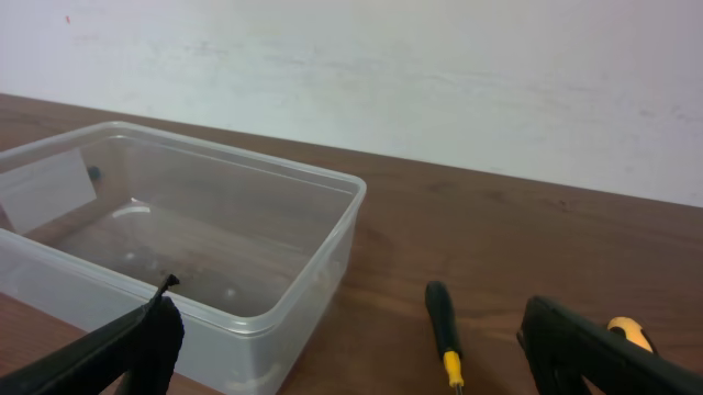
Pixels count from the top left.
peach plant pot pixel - not in view
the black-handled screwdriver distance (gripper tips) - 226 millimetres
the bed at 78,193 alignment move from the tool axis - no bed in this image
